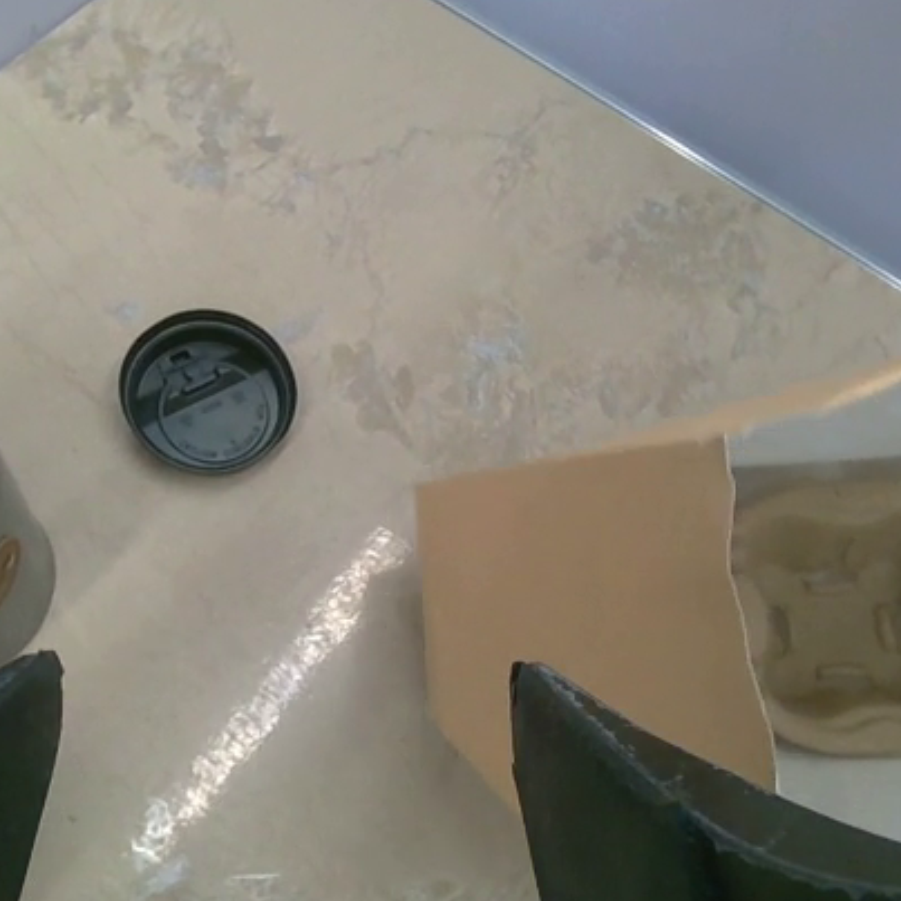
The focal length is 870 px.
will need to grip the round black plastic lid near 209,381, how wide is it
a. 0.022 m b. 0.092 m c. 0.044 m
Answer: b
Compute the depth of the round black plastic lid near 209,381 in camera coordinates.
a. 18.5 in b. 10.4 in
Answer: a
